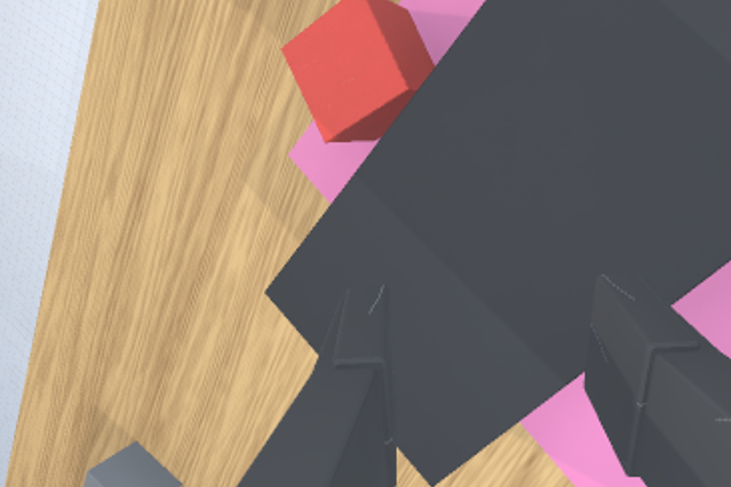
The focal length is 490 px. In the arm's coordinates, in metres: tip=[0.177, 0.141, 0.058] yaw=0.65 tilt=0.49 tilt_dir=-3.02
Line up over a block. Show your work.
Block: pixel (359, 67)
Where the gripper would land: (551, 255)
Error right in the picture ≈ -0.073 m
Error up in the picture ≈ 0.066 m
Picture right, in the arm's axes = (cos(yaw), sin(yaw)) = (cos(0.65), sin(0.65)) = (0.796, 0.605)
Picture up, in the arm's axes = (-sin(yaw), cos(yaw)) = (-0.605, 0.796)
Move = error right · picture right + error up · picture up = -0.073 · (0.796, 0.605) + 0.066 · (-0.605, 0.796) = (-0.098, 0.008) m
Goal = tip + move = (0.177, 0.141) + (-0.098, 0.008) = (0.079, 0.149) m
Distance to move = √((-0.098)² + 0.008²) = 0.098 m
Already lined up (within 0.02 m)? 0.098 ≥ 0.02, so no
